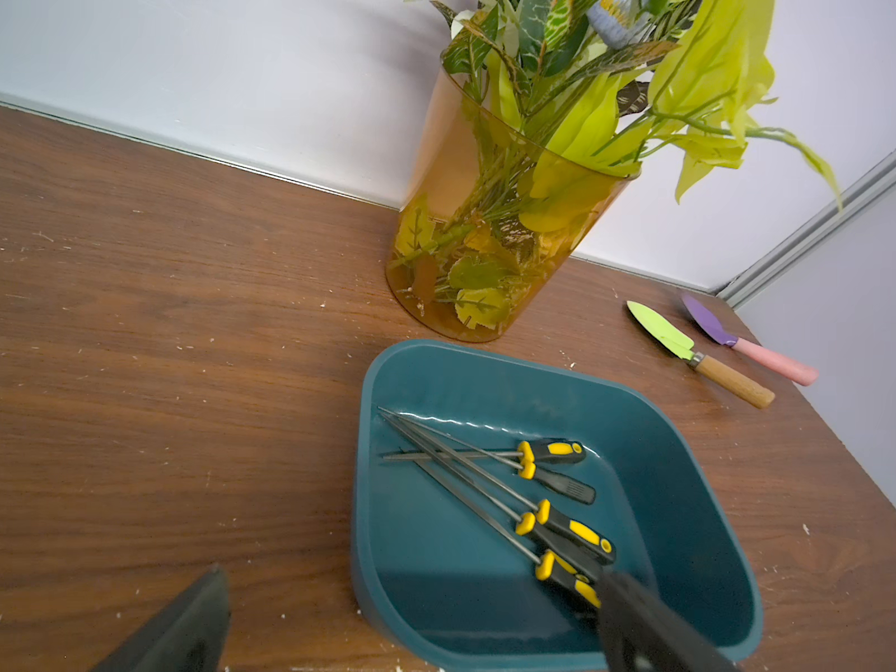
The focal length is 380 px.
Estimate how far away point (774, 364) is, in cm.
54.2
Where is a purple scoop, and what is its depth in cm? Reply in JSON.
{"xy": [707, 320], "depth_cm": 57.1}
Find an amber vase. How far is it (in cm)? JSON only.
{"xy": [502, 208], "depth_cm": 28.0}
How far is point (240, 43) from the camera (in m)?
0.345
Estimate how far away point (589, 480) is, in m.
0.308
